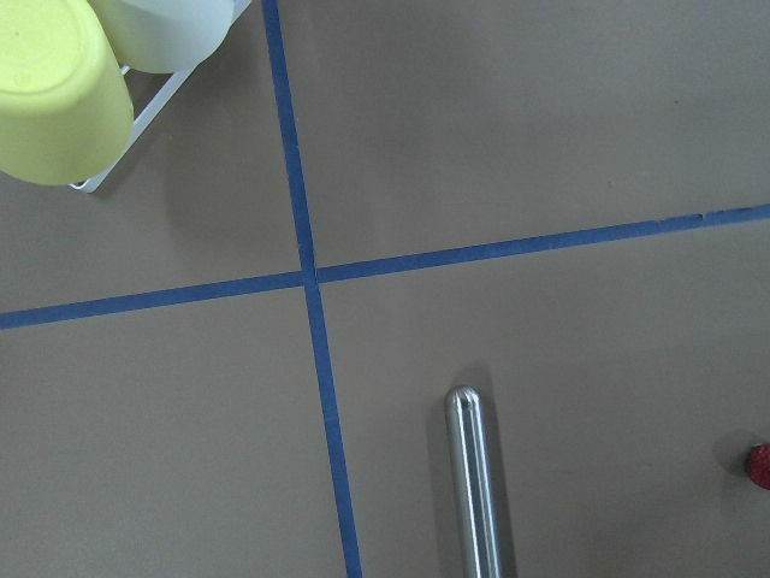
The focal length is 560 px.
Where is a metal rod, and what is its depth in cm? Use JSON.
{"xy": [463, 400], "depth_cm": 35.4}
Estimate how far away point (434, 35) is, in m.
0.36
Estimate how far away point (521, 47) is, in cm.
36.6
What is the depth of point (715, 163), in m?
0.38
